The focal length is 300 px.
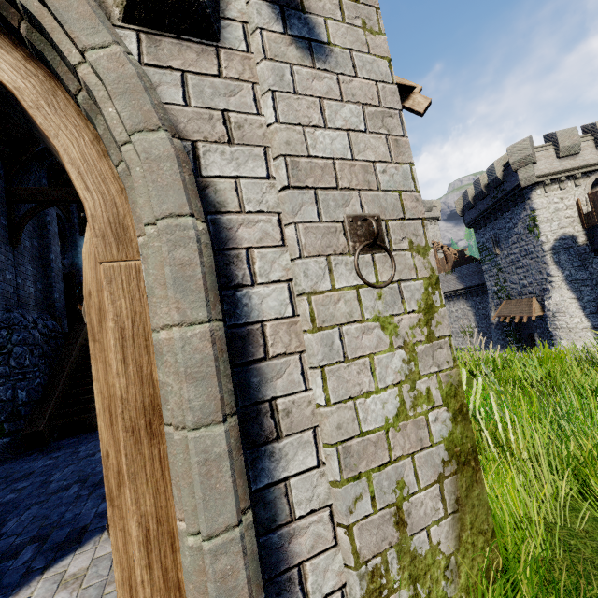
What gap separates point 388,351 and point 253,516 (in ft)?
3.26

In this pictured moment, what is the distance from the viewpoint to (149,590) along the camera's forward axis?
1.17m

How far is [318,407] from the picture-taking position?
1.48 meters

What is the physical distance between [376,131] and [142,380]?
1889 mm

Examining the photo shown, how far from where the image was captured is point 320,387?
57.9 inches

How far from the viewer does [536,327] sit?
24.0 metres

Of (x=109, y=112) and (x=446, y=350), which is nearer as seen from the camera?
(x=109, y=112)

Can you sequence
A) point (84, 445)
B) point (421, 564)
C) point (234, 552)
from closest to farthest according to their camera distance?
point (234, 552) < point (421, 564) < point (84, 445)

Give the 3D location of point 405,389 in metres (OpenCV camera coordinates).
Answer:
(0.59, 0.50, 1.65)

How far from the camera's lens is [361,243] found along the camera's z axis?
1665mm

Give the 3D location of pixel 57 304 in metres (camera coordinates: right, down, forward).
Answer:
(-8.94, 0.19, 11.06)

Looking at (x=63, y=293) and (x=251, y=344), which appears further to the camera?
(x=63, y=293)

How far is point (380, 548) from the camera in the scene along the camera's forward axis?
145cm

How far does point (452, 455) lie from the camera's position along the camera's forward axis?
1.70 meters

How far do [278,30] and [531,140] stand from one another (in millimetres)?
27642

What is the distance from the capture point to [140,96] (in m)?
1.13

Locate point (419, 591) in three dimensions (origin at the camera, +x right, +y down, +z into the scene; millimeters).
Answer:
(600, 1465, 1495)

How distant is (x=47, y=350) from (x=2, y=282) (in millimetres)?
2282

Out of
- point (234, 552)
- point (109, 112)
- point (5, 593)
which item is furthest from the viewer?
point (5, 593)

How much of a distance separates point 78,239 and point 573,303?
30.6m

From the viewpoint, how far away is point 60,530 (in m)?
3.30

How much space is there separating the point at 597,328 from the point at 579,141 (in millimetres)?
12848

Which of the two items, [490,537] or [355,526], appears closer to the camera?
[355,526]
